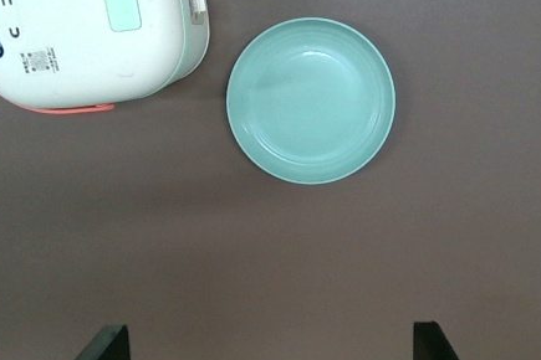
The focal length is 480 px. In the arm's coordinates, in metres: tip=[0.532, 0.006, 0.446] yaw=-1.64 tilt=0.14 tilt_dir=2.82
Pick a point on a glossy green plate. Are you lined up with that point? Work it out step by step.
Glossy green plate: at (310, 93)
Spot straight below the gripper: (312, 100)
Gap right in the image ≈ -0.003 m
Gap up in the image ≈ 0.009 m
Image right, in the arm's axes = (cos(yaw), sin(yaw)) = (cos(-1.64), sin(-1.64)) = (-0.069, -0.998)
Image up, in the arm's axes = (-sin(yaw), cos(yaw)) = (0.998, -0.069)
Move = gap right × image right + gap up × image up = -0.003 × (-0.069, -0.998) + 0.009 × (0.998, -0.069) = (0.009, 0.002) m
Target = tip + move = (0.532, 0.006) + (0.009, 0.002) = (0.541, 0.008) m
Length of the move = √(0.009² + 0.002²) = 0.009 m
Lined up (within 0.02 m)? 0.009 < 0.02, so yes
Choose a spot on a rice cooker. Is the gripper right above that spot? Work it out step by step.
Rice cooker: at (81, 6)
Spot straight below the gripper: (312, 100)
Gap right in the image ≈ -0.179 m
Gap up in the image ≈ 0.109 m
Image right, in the arm's axes = (cos(yaw), sin(yaw)) = (cos(-1.64), sin(-1.64)) = (-0.069, -0.998)
Image up, in the arm's axes = (-sin(yaw), cos(yaw)) = (0.998, -0.069)
Move = gap right × image right + gap up × image up = -0.179 × (-0.069, -0.998) + 0.109 × (0.998, -0.069) = (0.121, 0.171) m
Target = tip + move = (0.532, 0.006) + (0.121, 0.171) = (0.653, 0.177) m
Length of the move = √(0.121² + 0.171²) = 0.209 m
Lined up (within 0.02 m)? 0.209 ≥ 0.02, so no
